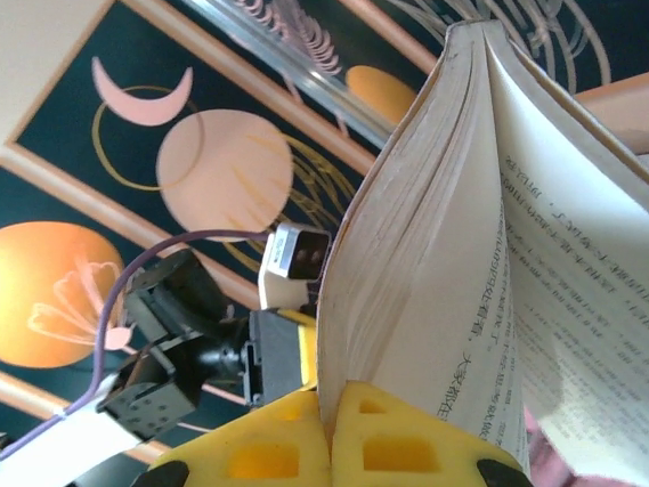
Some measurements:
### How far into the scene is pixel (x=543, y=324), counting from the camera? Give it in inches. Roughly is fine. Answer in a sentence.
In this image, the depth of pixel (x=543, y=324) is roughly 6 in.

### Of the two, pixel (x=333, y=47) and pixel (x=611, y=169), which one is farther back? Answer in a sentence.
Comparing how far pixel (x=333, y=47) and pixel (x=611, y=169) are from the camera, the farther is pixel (x=333, y=47).

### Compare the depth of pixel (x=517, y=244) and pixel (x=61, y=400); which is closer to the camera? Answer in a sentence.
Depth-wise, of pixel (x=517, y=244) and pixel (x=61, y=400), the nearer is pixel (x=517, y=244).

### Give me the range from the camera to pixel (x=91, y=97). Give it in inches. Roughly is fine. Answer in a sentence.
Looking through the camera, pixel (x=91, y=97) is about 30 in away.

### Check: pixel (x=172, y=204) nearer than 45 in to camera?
Yes

